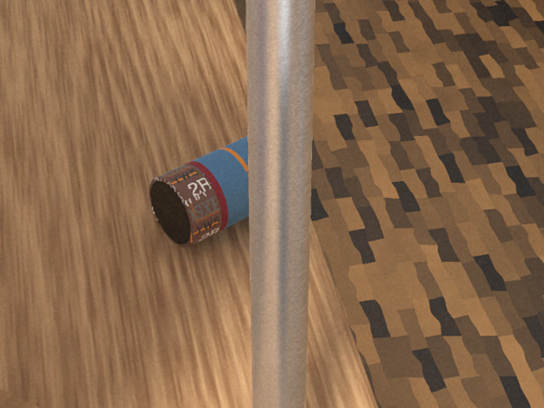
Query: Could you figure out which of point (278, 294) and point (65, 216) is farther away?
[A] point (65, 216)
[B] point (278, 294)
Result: A
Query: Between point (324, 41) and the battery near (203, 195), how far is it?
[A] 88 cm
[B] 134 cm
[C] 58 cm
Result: B
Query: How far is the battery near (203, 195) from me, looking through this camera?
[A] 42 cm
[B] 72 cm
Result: A
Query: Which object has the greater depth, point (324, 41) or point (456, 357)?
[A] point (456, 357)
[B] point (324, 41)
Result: B
